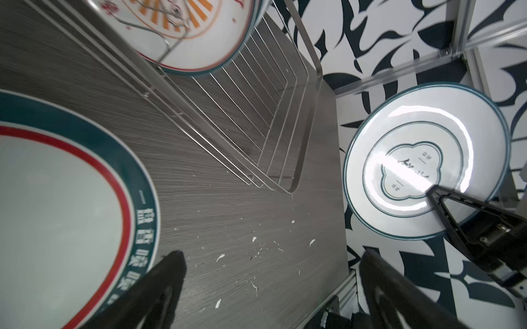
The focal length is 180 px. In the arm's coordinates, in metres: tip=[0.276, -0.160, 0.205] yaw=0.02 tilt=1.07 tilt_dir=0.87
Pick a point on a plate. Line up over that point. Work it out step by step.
Plate: at (79, 203)
Spot straight below the gripper: (154, 237)
Offset right in the image ≈ -0.056 m
Offset up in the image ≈ 0.030 m
Image right, in the arm's axes = (cos(yaw), sin(yaw)) = (cos(0.02), sin(0.02)) = (1.000, 0.020)
Image up, in the arm's axes = (-sin(yaw), cos(yaw)) = (-0.020, 1.000)
Move = offset right × image right + offset up × image up = -0.056 × (1.000, 0.020) + 0.030 × (-0.020, 1.000) = (-0.057, 0.029) m
Target = tip + move = (0.276, -0.160) + (-0.057, 0.029) = (0.219, -0.131) m
Length of the move = √((-0.057)² + 0.029²) = 0.064 m
Already lined up (within 0.02 m)? 0.064 ≥ 0.02, so no
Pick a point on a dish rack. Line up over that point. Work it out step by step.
Dish rack: at (244, 108)
Spot straight below the gripper: (154, 237)
Offset right in the image ≈ 0.148 m
Offset up in the image ≈ 0.209 m
Image right, in the arm's axes = (cos(yaw), sin(yaw)) = (cos(0.02), sin(0.02)) = (1.000, 0.020)
Image up, in the arm's axes = (-sin(yaw), cos(yaw)) = (-0.020, 1.000)
Move = offset right × image right + offset up × image up = 0.148 × (1.000, 0.020) + 0.209 × (-0.020, 1.000) = (0.144, 0.212) m
Target = tip + move = (0.276, -0.160) + (0.144, 0.212) = (0.420, 0.052) m
Length of the move = √(0.144² + 0.212²) = 0.256 m
Already lined up (within 0.02 m)? 0.256 ≥ 0.02, so no
